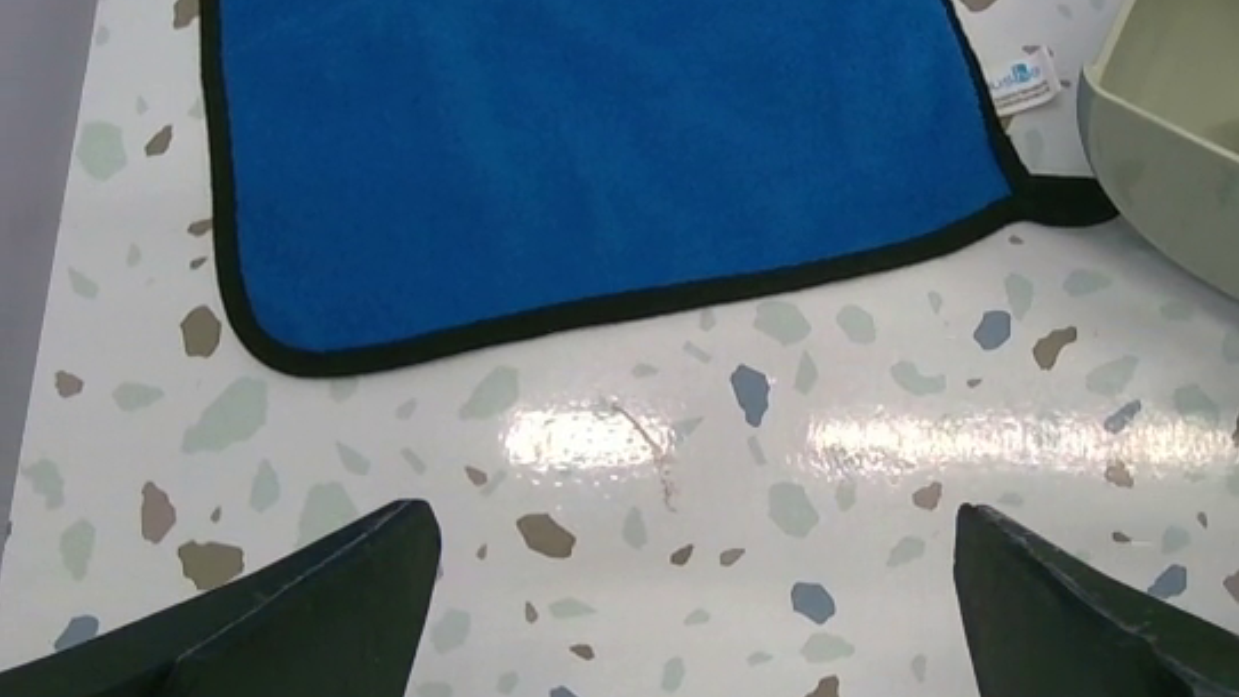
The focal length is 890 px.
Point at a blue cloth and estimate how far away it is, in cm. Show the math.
Location: (568, 67)
Endpoints: (212, 98), (962, 46)
Size in the image = √((962 − 212)² + (98 − 46)²) = 752 px
True size ≈ 28.3 cm
Depth = focal length × true size / size in the image = 890 × 28.3 / 752 = 33.5 cm
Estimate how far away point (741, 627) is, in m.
0.30
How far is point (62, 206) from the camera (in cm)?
32.6
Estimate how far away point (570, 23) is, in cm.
33.5
